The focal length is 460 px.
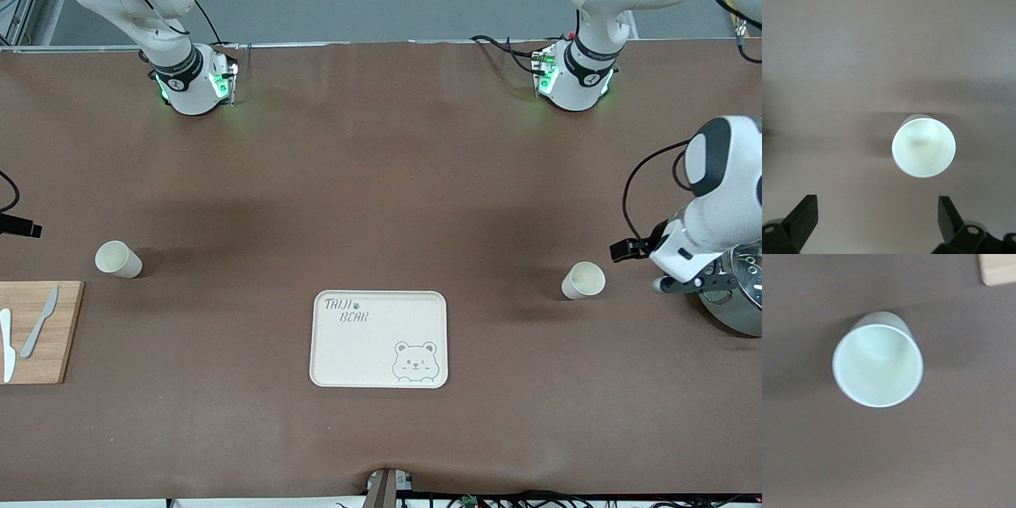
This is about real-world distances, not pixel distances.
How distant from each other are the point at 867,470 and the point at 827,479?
48 mm

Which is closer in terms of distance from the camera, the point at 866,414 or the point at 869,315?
the point at 869,315

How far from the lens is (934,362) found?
47.7 cm

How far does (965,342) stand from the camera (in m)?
0.467

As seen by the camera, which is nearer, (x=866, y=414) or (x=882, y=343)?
(x=882, y=343)

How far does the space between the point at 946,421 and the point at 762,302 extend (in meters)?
0.231

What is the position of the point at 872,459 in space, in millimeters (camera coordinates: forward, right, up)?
(524, -19, -88)

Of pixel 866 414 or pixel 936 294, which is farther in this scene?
pixel 866 414

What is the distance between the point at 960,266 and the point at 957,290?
2.3 cm

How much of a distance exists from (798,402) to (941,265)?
0.692 ft

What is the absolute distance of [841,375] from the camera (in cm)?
41.0

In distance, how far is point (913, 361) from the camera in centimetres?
41.8

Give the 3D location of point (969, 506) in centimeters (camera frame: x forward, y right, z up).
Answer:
(54.7, 9.5, -14.8)

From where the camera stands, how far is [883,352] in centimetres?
46.3

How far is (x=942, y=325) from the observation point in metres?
0.460

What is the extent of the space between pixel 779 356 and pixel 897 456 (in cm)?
17.3

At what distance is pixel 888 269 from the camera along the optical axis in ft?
1.439

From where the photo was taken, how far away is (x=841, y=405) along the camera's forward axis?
498 mm

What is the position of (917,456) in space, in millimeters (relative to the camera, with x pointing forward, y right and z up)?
(522, 33, -85)

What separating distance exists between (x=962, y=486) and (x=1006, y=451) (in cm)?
6.6

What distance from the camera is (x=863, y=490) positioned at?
1.776 feet
